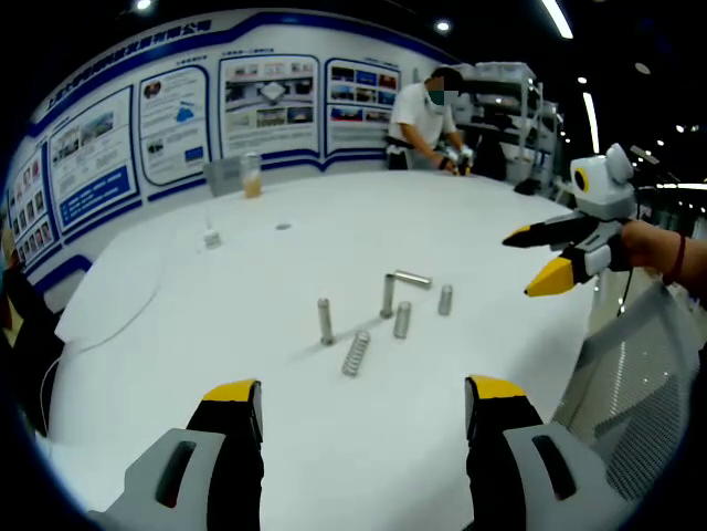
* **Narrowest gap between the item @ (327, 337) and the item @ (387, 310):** 2.7 inches
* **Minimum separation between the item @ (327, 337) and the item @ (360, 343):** 0.7 inches
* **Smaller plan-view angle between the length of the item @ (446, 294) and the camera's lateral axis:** 64°
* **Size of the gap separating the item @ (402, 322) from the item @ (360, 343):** 1.2 inches
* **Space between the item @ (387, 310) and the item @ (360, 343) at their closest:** 1.5 inches
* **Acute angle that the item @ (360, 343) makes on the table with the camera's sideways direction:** 70°
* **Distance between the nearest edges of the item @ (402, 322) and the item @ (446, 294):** 1.7 inches
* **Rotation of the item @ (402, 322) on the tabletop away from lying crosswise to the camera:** 74°
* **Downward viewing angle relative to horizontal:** 31°
